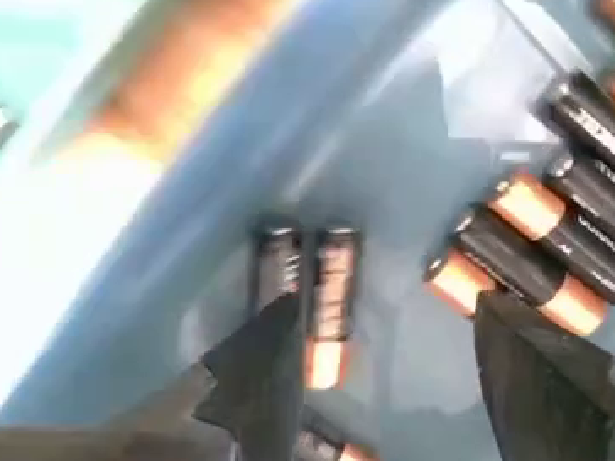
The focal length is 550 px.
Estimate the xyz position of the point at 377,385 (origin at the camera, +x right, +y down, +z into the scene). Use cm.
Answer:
(2.2, 4.9, 17.1)

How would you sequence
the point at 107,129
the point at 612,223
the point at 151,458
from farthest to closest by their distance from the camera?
1. the point at 107,129
2. the point at 612,223
3. the point at 151,458

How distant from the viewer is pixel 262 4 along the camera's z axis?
14.3cm

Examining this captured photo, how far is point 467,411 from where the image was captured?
0.556 feet

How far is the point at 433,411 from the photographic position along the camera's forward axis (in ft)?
0.561

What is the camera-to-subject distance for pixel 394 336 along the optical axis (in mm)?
165

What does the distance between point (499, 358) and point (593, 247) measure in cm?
6.9

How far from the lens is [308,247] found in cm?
15.8

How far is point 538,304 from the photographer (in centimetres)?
14.6

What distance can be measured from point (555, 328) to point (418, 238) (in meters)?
0.073

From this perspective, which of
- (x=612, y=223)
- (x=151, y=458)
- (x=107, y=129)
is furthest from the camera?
(x=107, y=129)

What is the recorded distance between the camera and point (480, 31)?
0.138 metres

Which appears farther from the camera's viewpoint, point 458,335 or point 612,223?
point 458,335

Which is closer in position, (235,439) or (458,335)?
(235,439)

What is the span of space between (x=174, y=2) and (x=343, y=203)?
0.069 metres

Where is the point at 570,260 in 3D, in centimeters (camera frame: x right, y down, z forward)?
(7.0, 0.8, 14.2)

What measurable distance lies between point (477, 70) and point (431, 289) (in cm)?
6.0

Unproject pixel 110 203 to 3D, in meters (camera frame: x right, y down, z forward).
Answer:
(-0.058, -0.008, 0.166)

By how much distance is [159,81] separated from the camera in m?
0.152

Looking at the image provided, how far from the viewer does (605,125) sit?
0.131 metres

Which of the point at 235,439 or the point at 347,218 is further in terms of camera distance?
the point at 347,218

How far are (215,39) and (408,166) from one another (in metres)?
0.062
